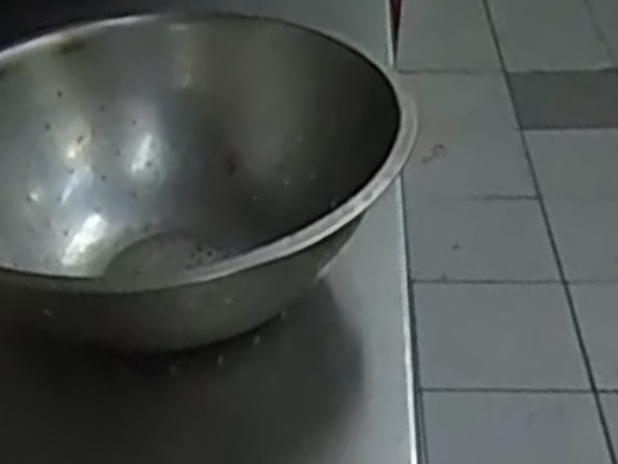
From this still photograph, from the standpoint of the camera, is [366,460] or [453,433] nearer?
[366,460]

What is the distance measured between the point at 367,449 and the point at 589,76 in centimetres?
231.6

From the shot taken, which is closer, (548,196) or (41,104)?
(41,104)

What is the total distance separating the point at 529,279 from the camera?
6.902 feet

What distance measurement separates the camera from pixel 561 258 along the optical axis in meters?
2.17

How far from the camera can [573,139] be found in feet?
8.34

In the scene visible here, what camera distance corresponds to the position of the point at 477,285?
207.3 centimetres

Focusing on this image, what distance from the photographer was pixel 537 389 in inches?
72.84

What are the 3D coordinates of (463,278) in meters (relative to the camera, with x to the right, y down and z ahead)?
(0.304, 0.091, 2.092)

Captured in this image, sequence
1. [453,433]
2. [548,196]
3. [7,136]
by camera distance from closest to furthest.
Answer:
[7,136]
[453,433]
[548,196]

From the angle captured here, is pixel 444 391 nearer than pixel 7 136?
No

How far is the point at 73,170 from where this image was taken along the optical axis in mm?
795

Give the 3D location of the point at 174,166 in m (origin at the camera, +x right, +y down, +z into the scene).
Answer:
(-0.103, -0.050, 0.810)

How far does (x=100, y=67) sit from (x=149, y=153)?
73 mm

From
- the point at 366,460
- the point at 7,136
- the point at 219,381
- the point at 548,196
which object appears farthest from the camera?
the point at 548,196

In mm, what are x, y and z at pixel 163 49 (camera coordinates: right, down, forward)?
(-109, -136, 789)

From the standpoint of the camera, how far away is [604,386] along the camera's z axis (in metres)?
1.86

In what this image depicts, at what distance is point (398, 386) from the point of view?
65.6 centimetres

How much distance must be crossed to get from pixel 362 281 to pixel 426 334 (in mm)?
986

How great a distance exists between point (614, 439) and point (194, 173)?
3.940 ft

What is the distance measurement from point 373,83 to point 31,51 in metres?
0.25

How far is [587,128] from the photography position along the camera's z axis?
8.438 feet

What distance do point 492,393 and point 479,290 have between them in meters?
0.28
